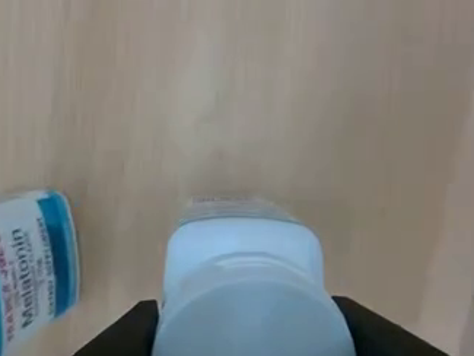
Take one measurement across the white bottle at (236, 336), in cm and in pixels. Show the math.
Real span ≈ 3.4 cm
Endpoints: (156, 336), (350, 336)
Span in the image = 350 - 156 = 194 px
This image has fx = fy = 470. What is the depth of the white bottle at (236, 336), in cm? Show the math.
Distance = focal length · real span / span in the image = 470 · 3.4 / 194 = 8.2 cm
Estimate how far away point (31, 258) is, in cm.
15.7
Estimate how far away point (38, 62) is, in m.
0.18
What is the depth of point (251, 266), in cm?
8.5
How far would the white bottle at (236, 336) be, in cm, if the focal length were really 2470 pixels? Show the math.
Distance = focal length · real span / span in the image = 2470 · 3.4 / 194 = 43.3 cm
